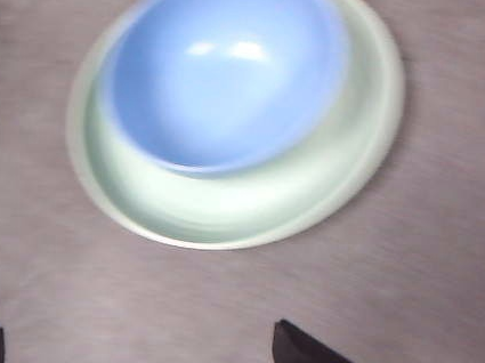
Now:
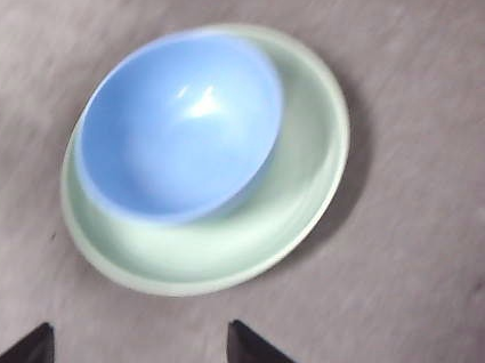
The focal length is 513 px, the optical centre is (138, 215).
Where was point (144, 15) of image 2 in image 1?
out of view
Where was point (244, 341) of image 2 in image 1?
on the gripper
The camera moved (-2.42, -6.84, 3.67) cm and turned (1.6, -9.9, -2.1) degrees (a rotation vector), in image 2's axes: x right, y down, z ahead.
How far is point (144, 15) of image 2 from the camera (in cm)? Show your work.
In image 1: out of view, so can't triangulate
Depth ≈ 44.7 cm
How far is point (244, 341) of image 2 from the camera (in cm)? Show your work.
In image 1: it moves with the camera, so can't triangulate
Depth ≈ 10.8 cm
